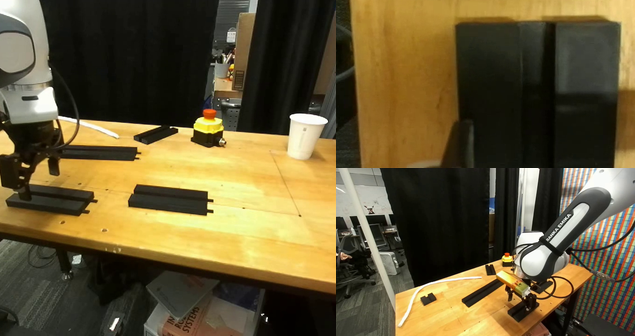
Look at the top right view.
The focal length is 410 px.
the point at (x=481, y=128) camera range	16.5 cm.
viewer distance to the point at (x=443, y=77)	17.4 cm.
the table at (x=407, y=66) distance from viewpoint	17.3 cm.
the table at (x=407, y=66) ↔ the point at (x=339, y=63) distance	19.4 cm.
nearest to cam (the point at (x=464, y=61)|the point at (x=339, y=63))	The point at (x=464, y=61).
